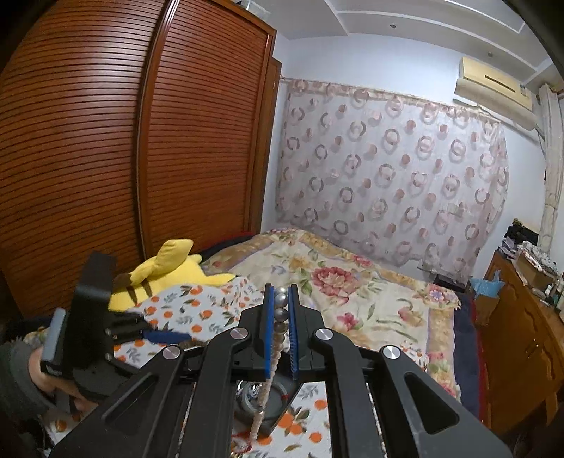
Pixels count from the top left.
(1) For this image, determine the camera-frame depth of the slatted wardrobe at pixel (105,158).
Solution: 56.4 centimetres.
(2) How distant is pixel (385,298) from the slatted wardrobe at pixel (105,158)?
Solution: 139.4 centimetres.
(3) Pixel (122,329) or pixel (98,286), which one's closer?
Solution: Pixel (98,286).
